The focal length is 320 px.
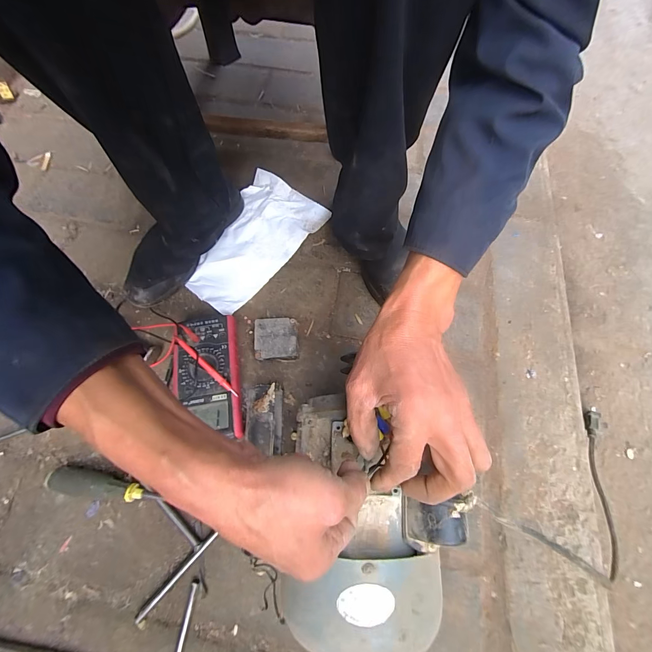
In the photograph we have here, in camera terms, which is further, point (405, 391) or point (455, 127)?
point (455, 127)

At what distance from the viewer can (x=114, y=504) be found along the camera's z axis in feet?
1.368

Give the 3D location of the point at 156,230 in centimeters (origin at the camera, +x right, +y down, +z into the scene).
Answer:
(-28.0, -15.7, 52.3)

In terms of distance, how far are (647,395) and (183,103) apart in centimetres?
91.0

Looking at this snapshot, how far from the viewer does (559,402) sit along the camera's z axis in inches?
17.96

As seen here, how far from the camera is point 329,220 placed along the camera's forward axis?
57.9 cm

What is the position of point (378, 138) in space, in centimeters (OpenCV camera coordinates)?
(4.6, -16.4, 27.8)

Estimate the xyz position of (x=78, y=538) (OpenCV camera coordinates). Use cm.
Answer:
(-31.5, 27.1, 40.5)

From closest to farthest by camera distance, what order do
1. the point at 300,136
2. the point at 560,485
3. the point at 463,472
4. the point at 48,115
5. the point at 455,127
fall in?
1. the point at 463,472
2. the point at 455,127
3. the point at 560,485
4. the point at 300,136
5. the point at 48,115

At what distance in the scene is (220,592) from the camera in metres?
0.378

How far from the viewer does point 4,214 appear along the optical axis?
19.0 centimetres

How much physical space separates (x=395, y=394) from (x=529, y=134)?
8.41 inches

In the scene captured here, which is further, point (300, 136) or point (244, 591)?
point (300, 136)

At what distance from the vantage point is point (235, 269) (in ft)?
1.800

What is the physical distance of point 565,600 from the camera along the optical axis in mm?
371

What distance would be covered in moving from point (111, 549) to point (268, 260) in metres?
0.455

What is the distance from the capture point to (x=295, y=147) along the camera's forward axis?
26.10 inches

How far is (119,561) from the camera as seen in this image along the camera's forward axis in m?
0.396

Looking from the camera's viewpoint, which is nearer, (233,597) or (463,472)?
(463,472)

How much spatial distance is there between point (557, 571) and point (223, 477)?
0.446m

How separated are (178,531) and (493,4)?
22.96 inches

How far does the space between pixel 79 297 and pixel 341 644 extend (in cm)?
30.6

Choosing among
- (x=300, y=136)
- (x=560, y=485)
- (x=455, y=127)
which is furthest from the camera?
(x=300, y=136)
